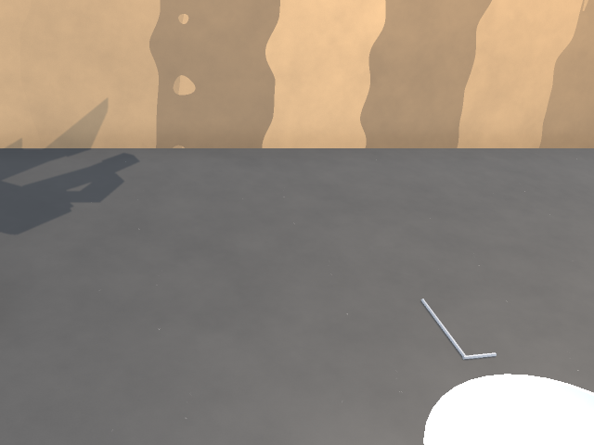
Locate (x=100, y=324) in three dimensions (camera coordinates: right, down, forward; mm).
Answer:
(-152, 79, 536)

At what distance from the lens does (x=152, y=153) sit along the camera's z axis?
0.832 meters

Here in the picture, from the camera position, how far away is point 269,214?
0.731 m

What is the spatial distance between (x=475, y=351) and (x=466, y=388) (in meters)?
0.121

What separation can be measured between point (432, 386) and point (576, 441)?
4.22 inches

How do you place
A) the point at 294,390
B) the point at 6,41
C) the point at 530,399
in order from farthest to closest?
the point at 6,41, the point at 294,390, the point at 530,399

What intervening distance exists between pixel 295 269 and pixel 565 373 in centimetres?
24.6

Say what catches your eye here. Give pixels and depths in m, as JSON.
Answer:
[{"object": "hex key", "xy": [452, 339], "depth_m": 0.571}]

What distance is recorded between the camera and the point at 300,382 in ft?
1.660

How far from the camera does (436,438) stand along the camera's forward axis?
1.383 ft

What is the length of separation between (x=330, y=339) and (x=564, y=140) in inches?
25.10

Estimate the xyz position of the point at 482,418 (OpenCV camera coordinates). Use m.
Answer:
(0.122, 0.130, 0.456)

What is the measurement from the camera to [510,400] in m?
0.464

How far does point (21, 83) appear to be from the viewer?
0.764 metres

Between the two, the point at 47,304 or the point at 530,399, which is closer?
the point at 530,399

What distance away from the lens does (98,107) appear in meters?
0.801

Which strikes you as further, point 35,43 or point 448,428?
point 35,43

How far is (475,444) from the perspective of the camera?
17.68 inches
